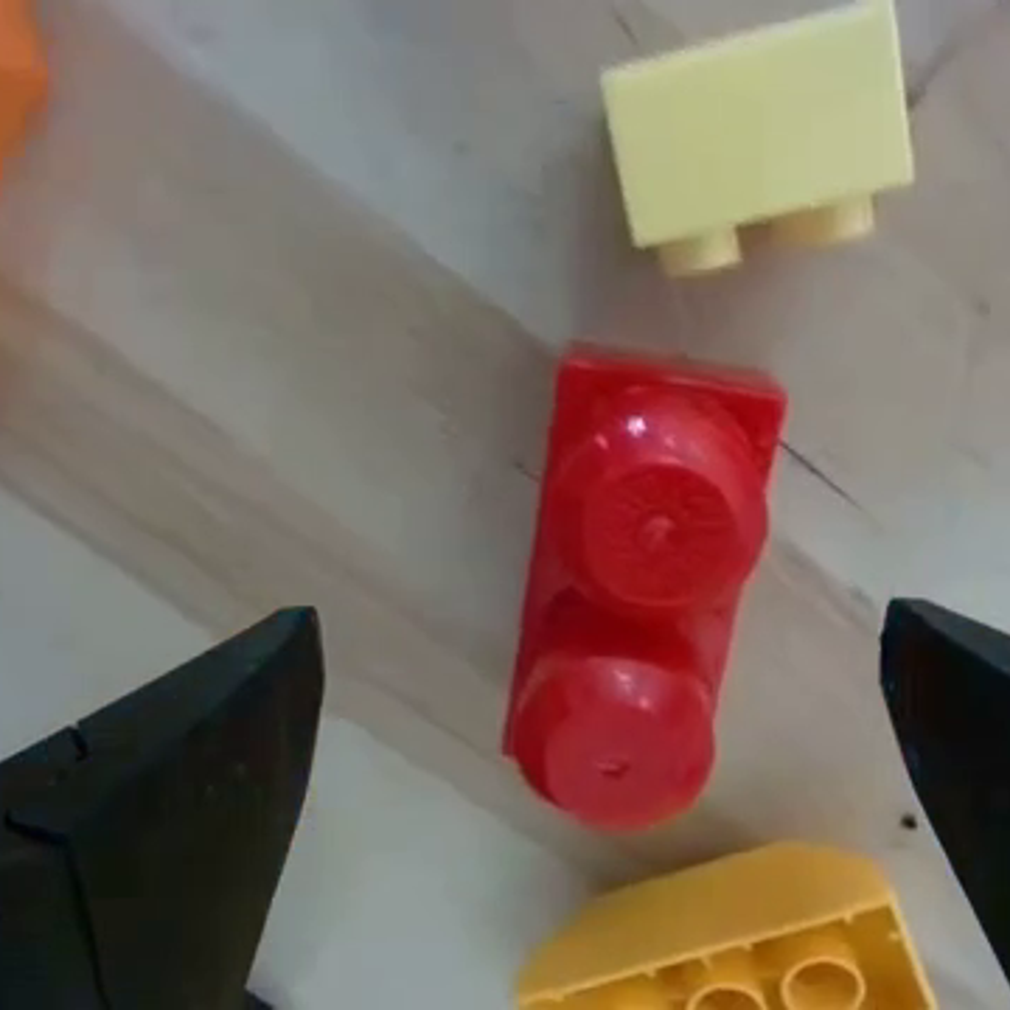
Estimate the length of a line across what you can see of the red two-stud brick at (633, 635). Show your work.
Actual span ≈ 6.3 cm
Endpoints: (605, 825), (675, 359)
Span in pixels = √((675 − 605)² + (825 − 359)²) = 471 px
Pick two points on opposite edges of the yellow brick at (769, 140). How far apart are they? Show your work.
Actual span ≈ 3.2 cm
Endpoints: (618, 176), (907, 108)
Span in pixels = √((907 − 618)² + (176 − 108)²) = 297 px
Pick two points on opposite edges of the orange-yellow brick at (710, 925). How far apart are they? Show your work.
Actual span ≈ 5.9 cm
Endpoints: (562, 925), (904, 925)
Span in pixels = 904 − 562 = 342 px
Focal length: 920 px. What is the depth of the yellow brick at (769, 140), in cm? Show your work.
Depth = focal length × actual span / span in pixels = 920 × 3.2 / 297 = 9.9 cm
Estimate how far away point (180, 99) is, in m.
0.134
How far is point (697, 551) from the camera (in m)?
0.109
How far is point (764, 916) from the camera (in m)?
0.145
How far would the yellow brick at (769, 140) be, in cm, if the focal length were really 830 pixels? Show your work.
Depth = focal length × actual span / span in pixels = 830 × 3.2 / 297 = 8.9 cm
